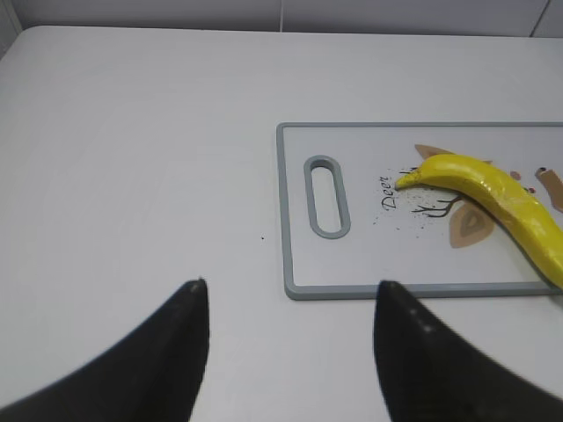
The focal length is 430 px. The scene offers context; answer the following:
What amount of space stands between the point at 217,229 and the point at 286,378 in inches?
6.08

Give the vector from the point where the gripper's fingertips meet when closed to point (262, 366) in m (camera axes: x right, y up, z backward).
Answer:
(-0.019, -0.098, -0.216)

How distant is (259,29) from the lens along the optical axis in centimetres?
67.4

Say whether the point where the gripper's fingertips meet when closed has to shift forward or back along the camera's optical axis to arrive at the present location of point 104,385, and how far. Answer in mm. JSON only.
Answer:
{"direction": "back", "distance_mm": 50}

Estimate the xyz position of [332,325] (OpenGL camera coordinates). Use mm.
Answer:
(40, -106, -359)

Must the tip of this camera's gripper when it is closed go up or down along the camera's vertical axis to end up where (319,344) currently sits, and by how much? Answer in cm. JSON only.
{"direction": "down", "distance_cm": 8.5}

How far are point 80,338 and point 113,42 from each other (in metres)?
0.451

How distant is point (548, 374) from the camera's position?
1.109 feet

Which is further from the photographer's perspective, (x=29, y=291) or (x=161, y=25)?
(x=161, y=25)

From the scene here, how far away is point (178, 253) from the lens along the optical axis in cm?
39.9

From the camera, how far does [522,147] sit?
0.501 m

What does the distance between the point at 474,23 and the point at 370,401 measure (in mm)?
585

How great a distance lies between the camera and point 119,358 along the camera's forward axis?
7.9cm

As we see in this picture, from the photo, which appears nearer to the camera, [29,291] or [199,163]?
[29,291]

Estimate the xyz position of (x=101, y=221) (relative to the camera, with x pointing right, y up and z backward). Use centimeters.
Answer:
(-17.7, -2.3, -42.1)

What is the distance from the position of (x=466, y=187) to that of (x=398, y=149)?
0.296 ft

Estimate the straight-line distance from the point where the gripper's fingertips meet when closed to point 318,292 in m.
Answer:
0.259

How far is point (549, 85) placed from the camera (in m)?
0.585

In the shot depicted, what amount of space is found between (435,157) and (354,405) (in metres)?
0.256

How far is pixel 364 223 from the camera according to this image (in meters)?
0.423

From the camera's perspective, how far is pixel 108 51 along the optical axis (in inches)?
24.26

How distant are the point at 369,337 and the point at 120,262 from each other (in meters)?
0.228

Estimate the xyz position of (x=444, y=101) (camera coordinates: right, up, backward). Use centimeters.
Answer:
(20.6, 12.5, -55.8)

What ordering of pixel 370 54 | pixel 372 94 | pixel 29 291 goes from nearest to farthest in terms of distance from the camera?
pixel 29 291, pixel 372 94, pixel 370 54

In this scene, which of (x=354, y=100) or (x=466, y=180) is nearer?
(x=466, y=180)

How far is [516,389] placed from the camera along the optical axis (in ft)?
0.229

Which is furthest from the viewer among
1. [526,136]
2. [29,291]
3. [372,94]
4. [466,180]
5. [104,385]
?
[372,94]
